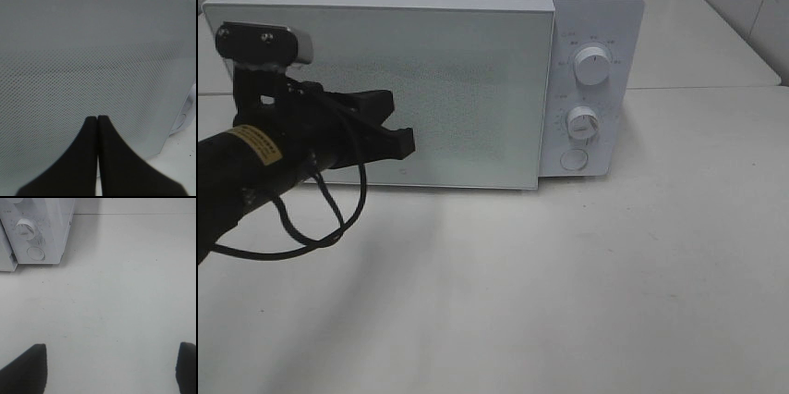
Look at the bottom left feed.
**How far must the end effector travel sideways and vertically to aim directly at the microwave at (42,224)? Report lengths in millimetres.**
125 mm left, then 46 mm up

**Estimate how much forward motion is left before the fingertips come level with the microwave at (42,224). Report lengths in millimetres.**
371 mm

